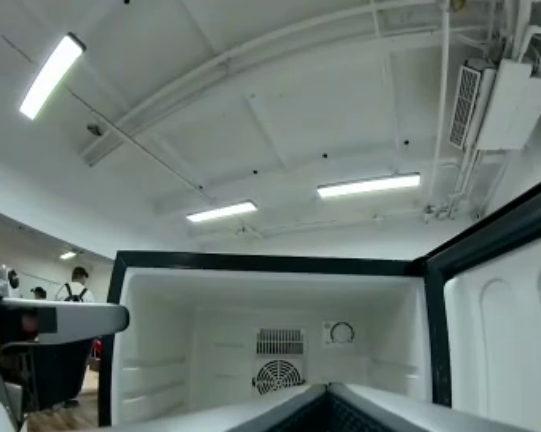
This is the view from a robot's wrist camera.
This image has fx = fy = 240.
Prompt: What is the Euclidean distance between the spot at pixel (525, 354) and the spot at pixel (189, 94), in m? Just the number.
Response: 3.17

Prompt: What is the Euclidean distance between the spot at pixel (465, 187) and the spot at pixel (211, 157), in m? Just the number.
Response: 3.72

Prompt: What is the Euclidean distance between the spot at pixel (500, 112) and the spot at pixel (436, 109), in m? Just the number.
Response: 0.82

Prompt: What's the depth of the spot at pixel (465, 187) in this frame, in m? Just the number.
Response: 2.84

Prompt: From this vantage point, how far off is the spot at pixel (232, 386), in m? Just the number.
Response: 0.39

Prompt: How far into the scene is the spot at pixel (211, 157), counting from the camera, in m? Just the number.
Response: 3.55

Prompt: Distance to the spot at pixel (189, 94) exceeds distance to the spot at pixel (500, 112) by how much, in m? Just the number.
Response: 1.18

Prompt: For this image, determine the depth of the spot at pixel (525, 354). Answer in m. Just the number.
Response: 0.09

